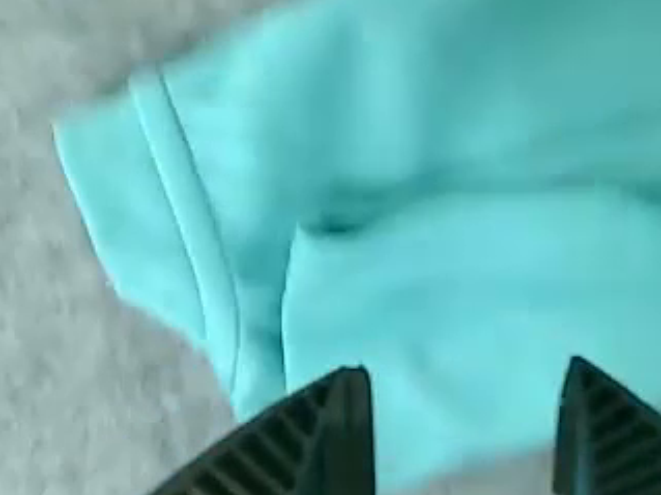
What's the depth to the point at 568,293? Estimated at 8.3 in.
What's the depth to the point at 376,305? Roughly 8.6 in.
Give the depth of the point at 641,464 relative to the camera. The point at 641,464 sits about 4.3 in away.
